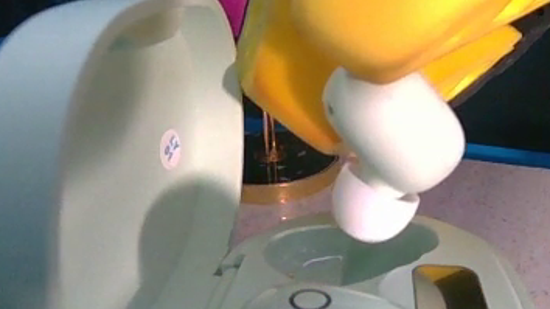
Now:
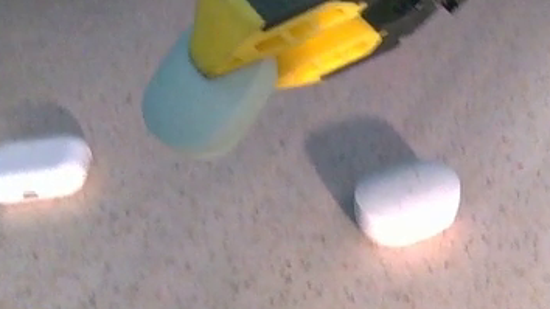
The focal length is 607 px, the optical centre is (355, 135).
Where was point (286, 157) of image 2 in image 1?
out of view
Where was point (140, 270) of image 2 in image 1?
out of view
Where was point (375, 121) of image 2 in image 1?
out of view
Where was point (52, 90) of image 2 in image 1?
out of view
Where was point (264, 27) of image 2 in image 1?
moved
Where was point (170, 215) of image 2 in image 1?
out of view
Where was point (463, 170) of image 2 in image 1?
out of view
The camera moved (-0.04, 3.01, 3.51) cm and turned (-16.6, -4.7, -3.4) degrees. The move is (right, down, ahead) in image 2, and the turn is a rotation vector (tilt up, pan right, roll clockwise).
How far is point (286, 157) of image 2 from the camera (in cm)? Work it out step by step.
In image 1: out of view, so can't triangulate
Depth by eye: about 38.4 cm
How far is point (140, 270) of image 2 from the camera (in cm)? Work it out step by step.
In image 1: out of view, so can't triangulate
Depth by eye: about 31.5 cm
